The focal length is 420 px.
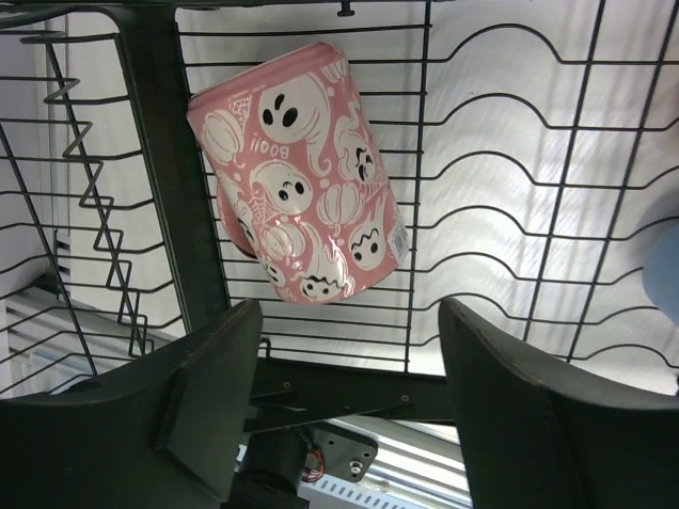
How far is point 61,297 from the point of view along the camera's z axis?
424mm

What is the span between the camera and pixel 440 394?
0.332 m

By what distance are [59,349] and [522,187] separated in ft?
1.552

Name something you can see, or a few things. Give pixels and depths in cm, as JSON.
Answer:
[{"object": "mug", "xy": [303, 179], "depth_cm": 19.2}]

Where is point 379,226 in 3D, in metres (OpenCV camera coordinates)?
(0.021, -0.014, 0.214)

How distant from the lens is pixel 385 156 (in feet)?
0.876

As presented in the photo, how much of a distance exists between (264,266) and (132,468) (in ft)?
0.514

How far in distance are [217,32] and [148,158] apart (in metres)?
0.115

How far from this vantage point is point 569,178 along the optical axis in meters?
0.255

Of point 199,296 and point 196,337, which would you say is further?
point 199,296

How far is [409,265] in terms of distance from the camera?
0.995 ft

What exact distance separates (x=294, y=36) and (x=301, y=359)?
9.89 inches

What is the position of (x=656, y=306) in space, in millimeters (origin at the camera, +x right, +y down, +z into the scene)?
(224, 37, 288)

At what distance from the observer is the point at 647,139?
237mm

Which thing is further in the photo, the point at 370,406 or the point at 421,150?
the point at 370,406

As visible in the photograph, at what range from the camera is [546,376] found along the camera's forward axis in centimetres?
7.8

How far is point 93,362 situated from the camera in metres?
0.440

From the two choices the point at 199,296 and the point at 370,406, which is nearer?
the point at 199,296
